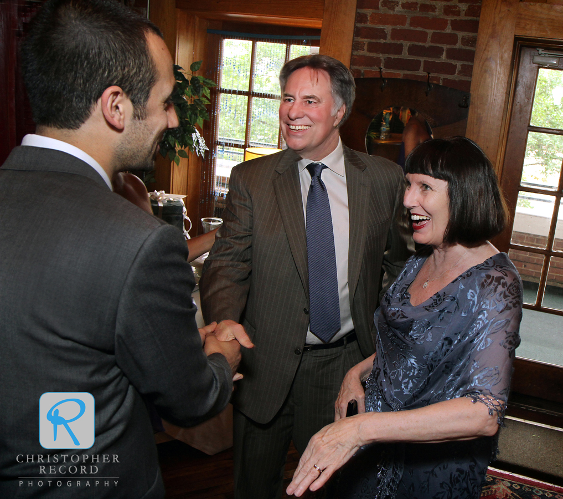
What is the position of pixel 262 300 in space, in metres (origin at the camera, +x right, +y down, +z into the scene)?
(-0.08, 0.20, 1.84)

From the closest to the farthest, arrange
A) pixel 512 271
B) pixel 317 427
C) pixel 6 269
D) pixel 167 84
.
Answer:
pixel 6 269 < pixel 167 84 < pixel 512 271 < pixel 317 427

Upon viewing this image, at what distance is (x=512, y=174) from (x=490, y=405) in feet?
9.27

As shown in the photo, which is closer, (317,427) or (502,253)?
(502,253)

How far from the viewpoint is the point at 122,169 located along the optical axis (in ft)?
3.34

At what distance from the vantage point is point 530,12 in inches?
125

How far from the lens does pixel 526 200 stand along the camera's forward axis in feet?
11.8

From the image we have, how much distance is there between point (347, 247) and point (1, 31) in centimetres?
246

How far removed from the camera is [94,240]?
83 cm

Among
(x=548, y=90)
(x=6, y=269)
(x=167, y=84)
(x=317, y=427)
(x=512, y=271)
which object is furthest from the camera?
(x=548, y=90)

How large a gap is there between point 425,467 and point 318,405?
54 centimetres

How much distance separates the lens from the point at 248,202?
190 centimetres

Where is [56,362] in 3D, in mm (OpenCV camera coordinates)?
(-401, 201, 846)

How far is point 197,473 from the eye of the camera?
2664 mm

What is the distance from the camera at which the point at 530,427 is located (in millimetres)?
3398

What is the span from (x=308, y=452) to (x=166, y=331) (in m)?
0.54

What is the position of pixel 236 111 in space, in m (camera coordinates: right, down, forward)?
(-0.49, -1.50, 5.15)

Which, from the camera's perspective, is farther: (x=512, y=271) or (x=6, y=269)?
(x=512, y=271)

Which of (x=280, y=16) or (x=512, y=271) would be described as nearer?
(x=512, y=271)

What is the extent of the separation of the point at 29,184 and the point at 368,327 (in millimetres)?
1370

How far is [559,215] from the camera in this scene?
3516 mm

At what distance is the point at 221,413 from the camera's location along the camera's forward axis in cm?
278

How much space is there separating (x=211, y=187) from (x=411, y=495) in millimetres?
4275
